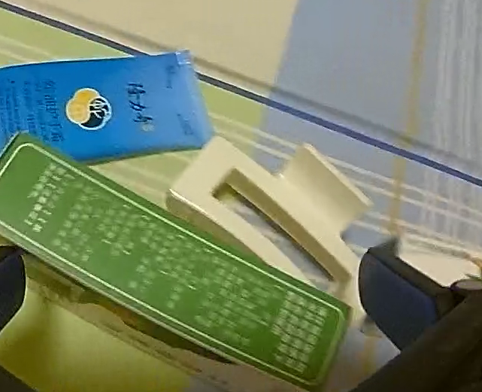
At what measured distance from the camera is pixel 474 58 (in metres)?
0.295

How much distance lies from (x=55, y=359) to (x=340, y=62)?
18.6 cm

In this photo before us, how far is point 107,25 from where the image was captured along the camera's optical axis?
236 millimetres

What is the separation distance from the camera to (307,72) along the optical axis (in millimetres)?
259

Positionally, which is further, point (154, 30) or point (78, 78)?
point (154, 30)

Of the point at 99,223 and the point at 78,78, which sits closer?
the point at 99,223

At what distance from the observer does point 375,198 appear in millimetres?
251

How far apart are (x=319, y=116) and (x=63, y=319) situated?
14.2 centimetres

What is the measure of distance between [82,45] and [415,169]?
164 millimetres

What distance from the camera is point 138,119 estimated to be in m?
0.226

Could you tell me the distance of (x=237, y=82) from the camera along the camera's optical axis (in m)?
0.247

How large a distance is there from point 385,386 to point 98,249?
102mm

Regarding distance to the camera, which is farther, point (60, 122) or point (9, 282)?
point (60, 122)

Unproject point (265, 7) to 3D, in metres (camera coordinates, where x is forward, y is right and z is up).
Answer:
(0.263, 0.013, 0.091)

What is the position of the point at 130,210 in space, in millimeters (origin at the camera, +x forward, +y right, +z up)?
(159, -32, -4)

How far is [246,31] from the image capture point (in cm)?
25.6

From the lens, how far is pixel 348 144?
25.5 cm
